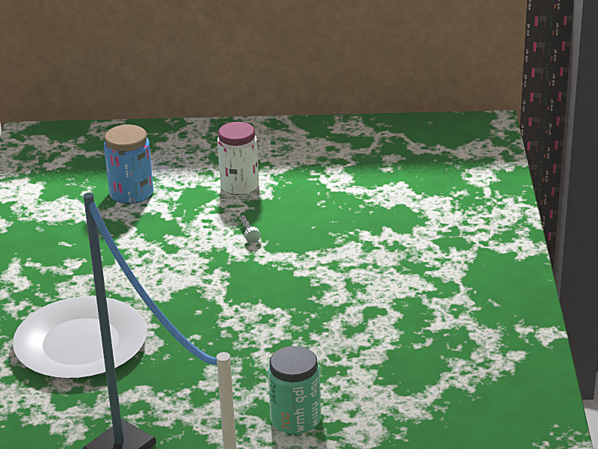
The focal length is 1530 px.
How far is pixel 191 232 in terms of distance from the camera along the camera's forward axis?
280.5cm

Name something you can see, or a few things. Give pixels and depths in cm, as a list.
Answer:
- plate (77, 337): 254.4 cm

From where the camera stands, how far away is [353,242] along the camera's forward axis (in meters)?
2.76

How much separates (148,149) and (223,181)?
15.7 centimetres

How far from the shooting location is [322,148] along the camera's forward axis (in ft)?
9.99

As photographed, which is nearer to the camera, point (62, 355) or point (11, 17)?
point (62, 355)

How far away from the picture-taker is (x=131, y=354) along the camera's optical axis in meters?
2.48

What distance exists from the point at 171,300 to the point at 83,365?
0.22 metres

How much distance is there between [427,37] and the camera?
3.06m

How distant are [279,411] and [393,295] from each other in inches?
15.76

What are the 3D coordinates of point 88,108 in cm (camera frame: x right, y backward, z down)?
(-43.5, -315.6, -23.9)

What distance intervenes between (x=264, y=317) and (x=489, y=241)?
1.496 ft

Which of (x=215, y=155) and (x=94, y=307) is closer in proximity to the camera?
(x=94, y=307)

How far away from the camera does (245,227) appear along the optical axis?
278.4 centimetres

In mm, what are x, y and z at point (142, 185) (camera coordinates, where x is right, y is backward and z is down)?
(-295, -2875, -73)

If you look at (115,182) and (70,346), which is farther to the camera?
(115,182)

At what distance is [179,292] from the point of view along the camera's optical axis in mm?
2649

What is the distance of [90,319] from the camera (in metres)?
2.58
